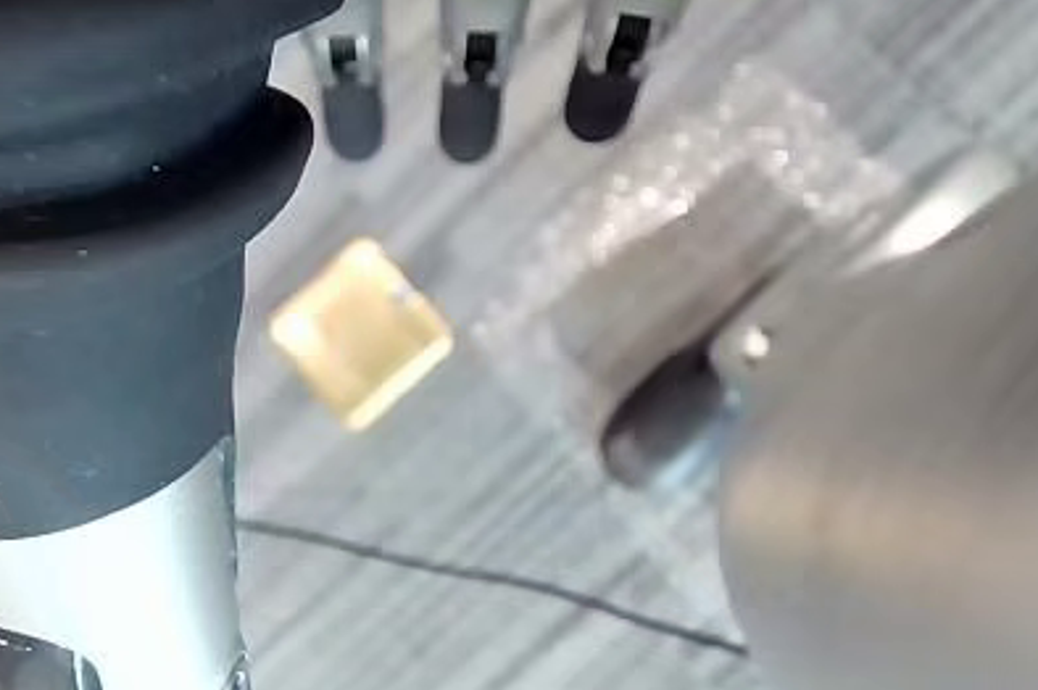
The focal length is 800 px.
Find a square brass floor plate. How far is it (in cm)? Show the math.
Position in the image: (356, 333)
Edges: (312, 280), (408, 388)
Size in pixels = √((408 - 312)² + (388 - 280)²) = 144 px
Physical size ≈ 10.8 cm
Distance from the camera = focal length · physical size / size in pixels = 800 · 10.8 / 144 = 60.0 cm
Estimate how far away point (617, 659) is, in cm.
54.0
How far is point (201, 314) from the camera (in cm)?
6.2
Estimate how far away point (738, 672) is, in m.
0.523
